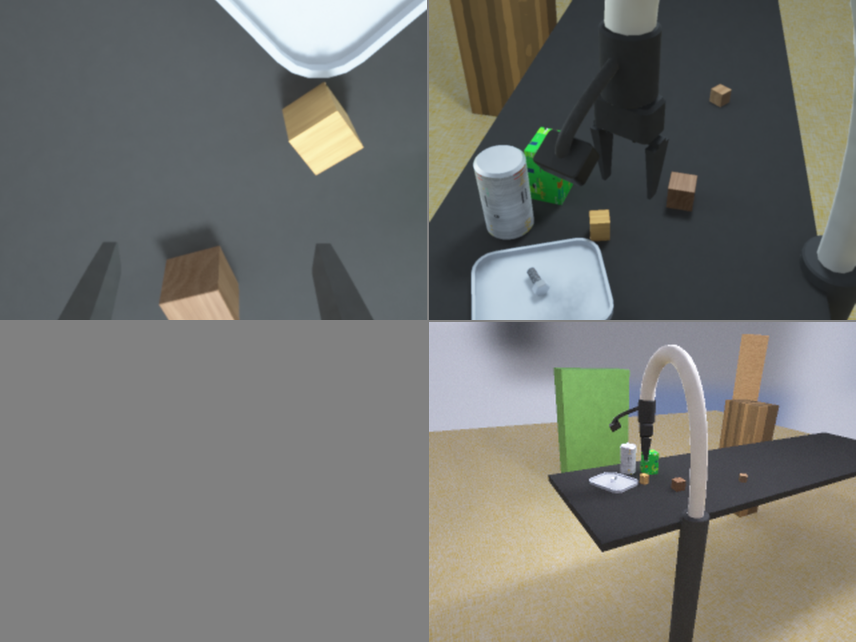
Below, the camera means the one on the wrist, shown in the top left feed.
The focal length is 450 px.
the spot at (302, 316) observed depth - 13.5 inches.
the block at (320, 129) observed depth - 8.5 inches.
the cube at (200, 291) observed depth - 10.9 inches.
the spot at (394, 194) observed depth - 11.0 inches.
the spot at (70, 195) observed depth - 11.4 inches.
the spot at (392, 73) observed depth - 9.4 inches.
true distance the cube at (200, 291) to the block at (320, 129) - 5.0 inches.
